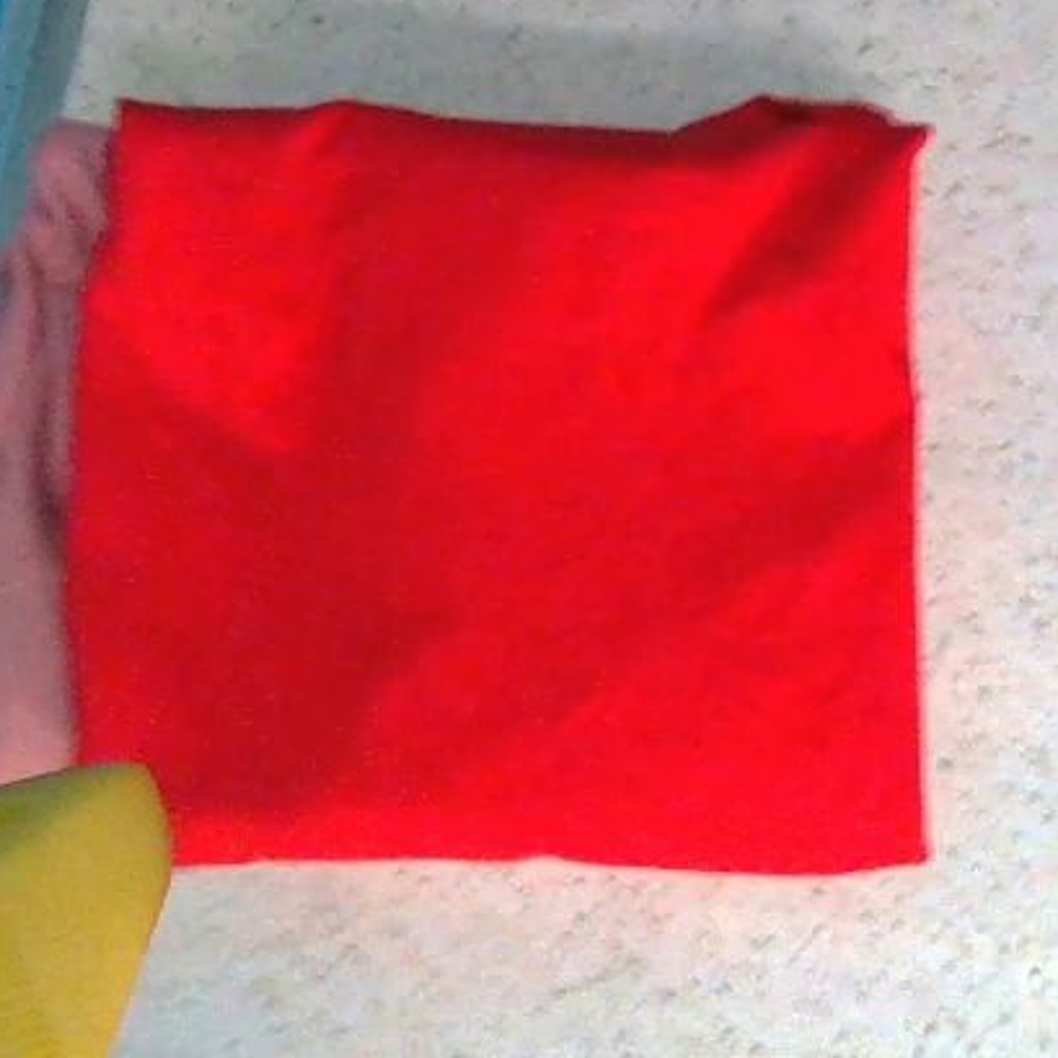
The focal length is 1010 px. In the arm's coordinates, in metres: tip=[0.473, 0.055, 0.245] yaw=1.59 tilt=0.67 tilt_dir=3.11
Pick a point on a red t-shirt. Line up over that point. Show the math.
Red t-shirt: at (503, 487)
Spot straight below the gripper: (639, 717)
Error right in the picture ≈ -0.037 m
Error up in the picture ≈ 0.060 m
Picture right, in the arm's axes = (cos(yaw), sin(yaw)) = (cos(1.59), sin(1.59)) = (-0.019, 1.000)
Picture up, in the arm's axes = (-sin(yaw), cos(yaw)) = (-1.000, -0.019)
Move = error right × picture right + error up × picture up = -0.037 × (-0.019, 1.000) + 0.060 × (-1.000, -0.019) = (-0.059, -0.038) m
Goal = tip + move = (0.473, 0.055) + (-0.059, -0.038) = (0.414, 0.017) m
Length of the move = √((-0.059)² + (-0.038)²) = 0.070 m
Lined up before moving (within 0.02 m)? 0.070 ≥ 0.02, so no
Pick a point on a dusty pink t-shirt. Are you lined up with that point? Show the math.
Dusty pink t-shirt: at (14, 521)
Spot straight below the gripper: (639, 717)
Error right in the picture ≈ -0.177 m
Error up in the picture ≈ 0.051 m
Picture right, in the arm's axes = (cos(yaw), sin(yaw)) = (cos(1.59), sin(1.59)) = (-0.019, 1.000)
Picture up, in the arm's axes = (-sin(yaw), cos(yaw)) = (-1.000, -0.019)
Move = error right × picture right + error up × picture up = -0.177 × (-0.019, 1.000) + 0.051 × (-1.000, -0.019) = (-0.048, -0.178) m
Goal = tip + move = (0.473, 0.055) + (-0.048, -0.178) = (0.425, -0.123) m
Length of the move = √((-0.048)² + (-0.178)²) = 0.184 m
Lined up (within 0.02 m)? 0.184 ≥ 0.02, so no
